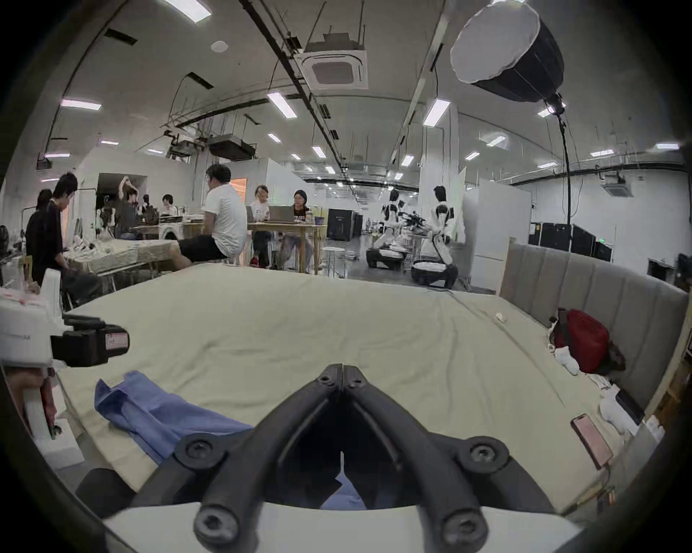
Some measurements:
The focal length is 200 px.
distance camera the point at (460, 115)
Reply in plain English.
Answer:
I'd say 455 cm.
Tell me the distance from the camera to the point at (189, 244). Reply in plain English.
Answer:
Its depth is about 132 cm.
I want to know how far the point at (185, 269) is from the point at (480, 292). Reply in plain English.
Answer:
I'd say 352 cm.
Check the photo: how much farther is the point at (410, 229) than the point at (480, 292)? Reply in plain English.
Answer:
The point at (410, 229) is farther by 98 cm.
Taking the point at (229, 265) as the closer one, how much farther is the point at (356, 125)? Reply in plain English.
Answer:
Depth difference is 490 cm.
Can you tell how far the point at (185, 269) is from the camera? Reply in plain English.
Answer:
Maybe 104 cm.
